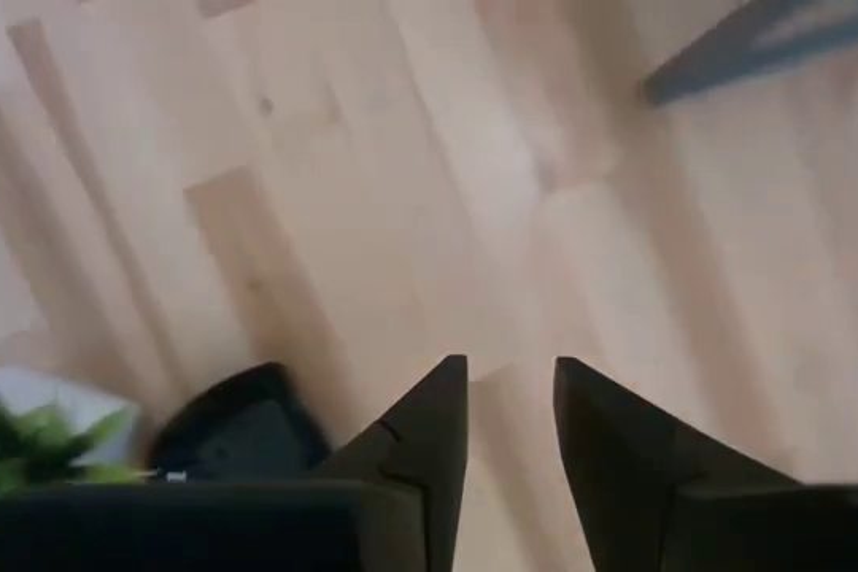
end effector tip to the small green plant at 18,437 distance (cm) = 26.1
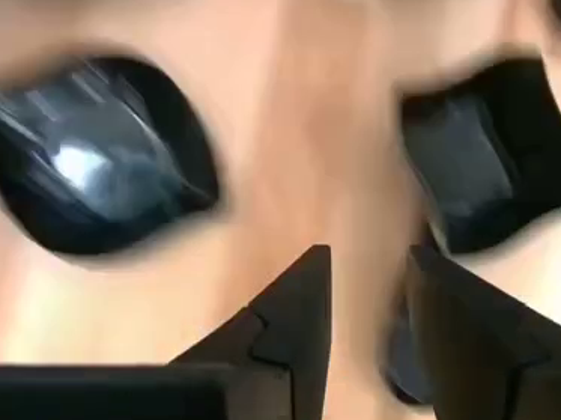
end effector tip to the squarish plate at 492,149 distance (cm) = 15.2
